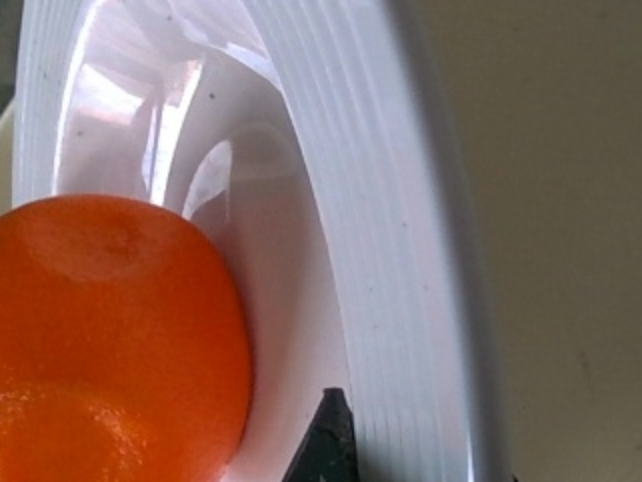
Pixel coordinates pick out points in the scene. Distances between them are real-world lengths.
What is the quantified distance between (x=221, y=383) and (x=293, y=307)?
0.020 metres

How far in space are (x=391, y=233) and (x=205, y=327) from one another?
0.090 metres

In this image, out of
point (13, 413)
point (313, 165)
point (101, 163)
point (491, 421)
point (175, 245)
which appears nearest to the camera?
point (491, 421)

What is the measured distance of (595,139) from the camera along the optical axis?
0.442 feet

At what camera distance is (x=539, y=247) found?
14.2 cm

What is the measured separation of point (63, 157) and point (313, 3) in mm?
136

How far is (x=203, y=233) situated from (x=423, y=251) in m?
0.116

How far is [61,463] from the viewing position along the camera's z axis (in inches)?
5.53

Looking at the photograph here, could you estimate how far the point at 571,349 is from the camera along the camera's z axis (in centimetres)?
13.7

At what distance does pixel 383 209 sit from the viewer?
70 mm

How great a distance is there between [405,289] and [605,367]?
7.8 cm

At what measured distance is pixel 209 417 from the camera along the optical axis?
15.1 cm

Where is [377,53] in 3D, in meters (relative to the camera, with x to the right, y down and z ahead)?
(0.005, -0.016, 0.066)

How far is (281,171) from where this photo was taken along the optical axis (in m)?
0.152

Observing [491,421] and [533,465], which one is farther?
[533,465]

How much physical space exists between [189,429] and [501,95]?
0.279 ft

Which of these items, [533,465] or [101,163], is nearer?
[533,465]

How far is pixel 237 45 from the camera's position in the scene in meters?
0.149

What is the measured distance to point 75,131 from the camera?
193mm

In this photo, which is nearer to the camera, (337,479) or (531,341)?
(337,479)

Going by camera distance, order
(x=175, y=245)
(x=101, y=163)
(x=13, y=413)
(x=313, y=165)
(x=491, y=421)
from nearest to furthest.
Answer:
(x=491, y=421), (x=313, y=165), (x=13, y=413), (x=175, y=245), (x=101, y=163)

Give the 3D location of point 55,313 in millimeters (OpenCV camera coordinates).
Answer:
(-47, 13, 142)

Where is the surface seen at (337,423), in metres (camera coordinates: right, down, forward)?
(0.002, 0.021, 0.091)
